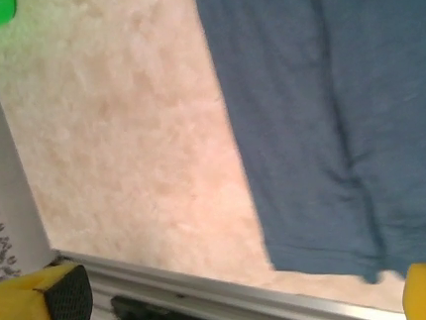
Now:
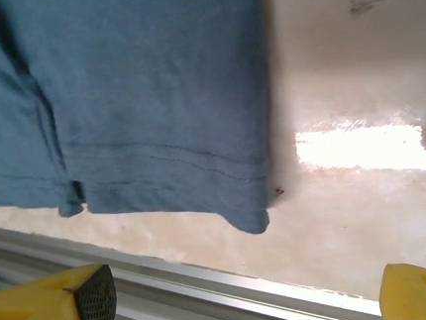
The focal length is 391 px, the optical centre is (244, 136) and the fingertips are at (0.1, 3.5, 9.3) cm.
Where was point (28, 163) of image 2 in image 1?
[328, 238]
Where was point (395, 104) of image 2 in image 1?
out of view
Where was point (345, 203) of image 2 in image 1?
out of view
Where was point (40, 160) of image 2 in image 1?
[343, 237]
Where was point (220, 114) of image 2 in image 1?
out of view
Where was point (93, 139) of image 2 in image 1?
[422, 224]
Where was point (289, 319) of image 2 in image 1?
out of view
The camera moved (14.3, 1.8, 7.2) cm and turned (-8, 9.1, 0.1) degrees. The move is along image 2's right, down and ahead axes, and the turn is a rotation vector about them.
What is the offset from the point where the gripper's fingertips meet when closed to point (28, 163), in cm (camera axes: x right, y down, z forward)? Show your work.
Same point in image 1: (328, 238)
Lens distortion: small
Corrected for the turn = (328, 238) rotated by (8, -9.1, -0.1) degrees = (263, 180)
Parallax in x = 263 − 28 = 235 px
Pixels from centre = 263 − 244 = 19 px
Depth = (focal length × move right − pixels from centre × move ahead) / parallax = (391 × 14.3 − 19 × 7.2) / 235 = (5591.3 − 136.8) / 235 = 5454.5 / 235 = 23.2 cm
Right of the camera ≈ -13.0 cm
Down from the camera ≈ 1.7 cm
From the fingertips = (right, down, depth) − fingertips = (-13.0, 1.7, 23.2) − (0.1, 3.5, 9.3) = (-13.1, -1.8, 13.9) cm
Between the fingers? no
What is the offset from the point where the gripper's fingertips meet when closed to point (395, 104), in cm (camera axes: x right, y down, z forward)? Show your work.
Same point in image 1: out of view, so can't triangulate
Depth ≈ 12.2 cm
Right of the camera = (x − centre x) × depth / focal length = (395 − 244) × 12.2 / 391 = 4.7 cm
Down from the camera = (y − centre y) × depth / focal length = (104 − 136) × 12.2 / 391 = -1.0 cm
From the fingertips = (right, down, depth) − fingertips = (4.7, -1.0, 12.2) − (0.1, 3.5, 9.3) = (4.6, -4.5, 2.9) cm
Between the fingers? no
